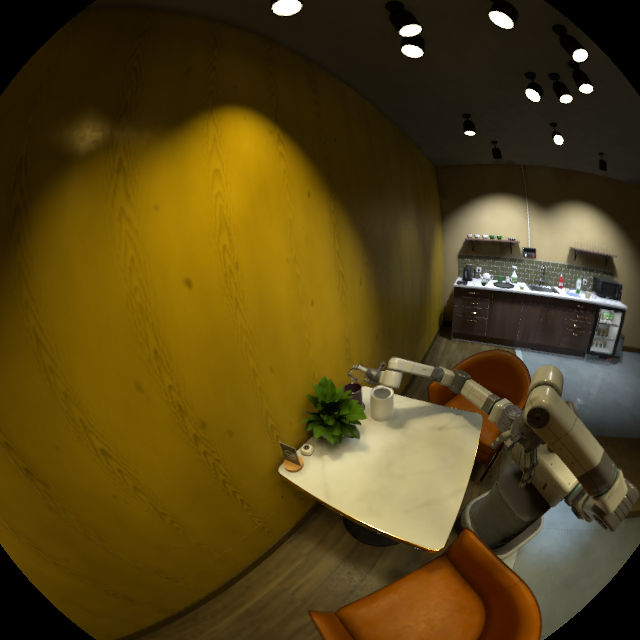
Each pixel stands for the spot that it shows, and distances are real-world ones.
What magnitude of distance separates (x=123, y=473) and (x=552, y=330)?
428.9cm

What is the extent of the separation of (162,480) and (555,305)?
413.1 cm

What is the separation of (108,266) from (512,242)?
4.124m

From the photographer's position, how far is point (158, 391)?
539 mm

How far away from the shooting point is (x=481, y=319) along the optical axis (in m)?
2.909

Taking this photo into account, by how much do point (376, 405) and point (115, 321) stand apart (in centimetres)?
114.0

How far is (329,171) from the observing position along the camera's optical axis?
1003 mm

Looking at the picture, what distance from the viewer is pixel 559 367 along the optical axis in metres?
1.965

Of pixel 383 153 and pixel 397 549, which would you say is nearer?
pixel 397 549

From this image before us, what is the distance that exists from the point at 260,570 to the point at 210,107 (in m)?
2.281

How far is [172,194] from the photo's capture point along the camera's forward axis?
500 millimetres

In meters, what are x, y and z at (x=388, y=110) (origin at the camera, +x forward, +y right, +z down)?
(1.368, 0.578, -1.767)

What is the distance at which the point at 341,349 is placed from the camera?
125.0 cm

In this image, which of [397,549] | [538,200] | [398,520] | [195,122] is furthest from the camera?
[538,200]

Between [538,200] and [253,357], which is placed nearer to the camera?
[253,357]

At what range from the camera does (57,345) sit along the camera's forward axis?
0.304 metres

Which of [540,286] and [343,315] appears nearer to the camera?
[343,315]

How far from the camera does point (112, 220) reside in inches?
15.19

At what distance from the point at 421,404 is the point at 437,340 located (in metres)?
2.565

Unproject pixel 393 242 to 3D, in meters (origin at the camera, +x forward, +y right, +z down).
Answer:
(1.673, 0.562, -0.592)

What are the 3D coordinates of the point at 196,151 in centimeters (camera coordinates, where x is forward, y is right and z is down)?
(51.5, -37.4, -51.1)

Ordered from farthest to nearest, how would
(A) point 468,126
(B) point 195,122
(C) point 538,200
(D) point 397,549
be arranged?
(C) point 538,200
(A) point 468,126
(D) point 397,549
(B) point 195,122

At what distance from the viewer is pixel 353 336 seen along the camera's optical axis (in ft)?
4.378
